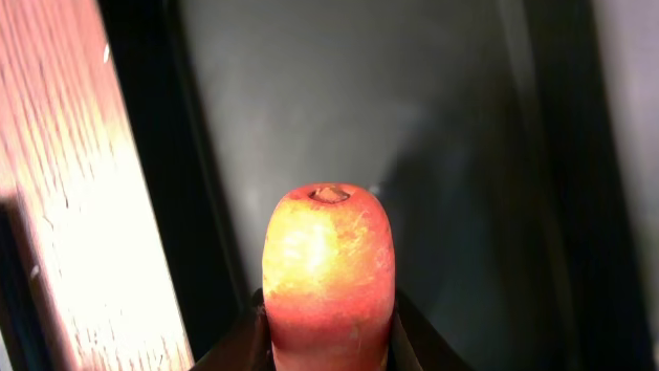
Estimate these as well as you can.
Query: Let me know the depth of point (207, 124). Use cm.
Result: roughly 15.9 cm
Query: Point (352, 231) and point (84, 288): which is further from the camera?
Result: point (84, 288)
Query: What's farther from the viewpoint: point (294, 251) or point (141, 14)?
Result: point (141, 14)
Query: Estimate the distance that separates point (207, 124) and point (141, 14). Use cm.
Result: roughly 5.7 cm
